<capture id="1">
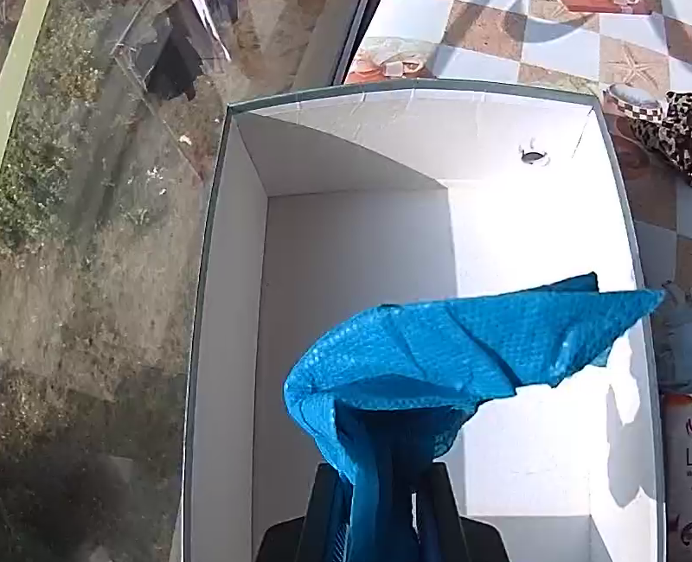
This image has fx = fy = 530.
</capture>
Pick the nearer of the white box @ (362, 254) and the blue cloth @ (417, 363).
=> the blue cloth
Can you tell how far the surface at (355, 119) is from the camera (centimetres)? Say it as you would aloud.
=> thirty centimetres
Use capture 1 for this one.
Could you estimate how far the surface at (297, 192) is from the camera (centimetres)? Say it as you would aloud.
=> thirty-six centimetres
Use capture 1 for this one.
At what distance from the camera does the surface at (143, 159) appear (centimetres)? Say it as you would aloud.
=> one hundred thirty centimetres
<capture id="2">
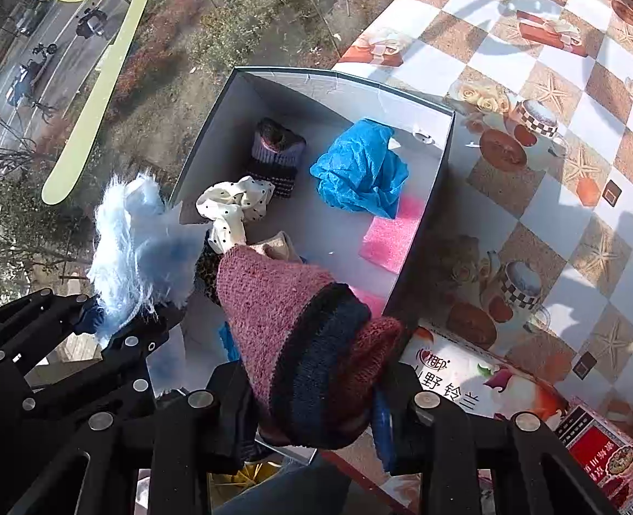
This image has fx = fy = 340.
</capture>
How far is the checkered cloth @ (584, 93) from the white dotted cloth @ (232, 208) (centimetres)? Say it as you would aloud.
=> forty centimetres
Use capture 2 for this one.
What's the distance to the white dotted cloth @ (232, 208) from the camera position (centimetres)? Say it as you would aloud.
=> twenty-seven centimetres
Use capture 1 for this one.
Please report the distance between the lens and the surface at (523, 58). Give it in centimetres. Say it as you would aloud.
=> thirty-nine centimetres
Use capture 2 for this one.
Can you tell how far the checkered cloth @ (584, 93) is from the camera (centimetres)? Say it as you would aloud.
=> twenty-six centimetres
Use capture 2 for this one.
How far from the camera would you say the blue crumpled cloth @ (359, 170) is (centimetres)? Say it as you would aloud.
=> twenty-six centimetres
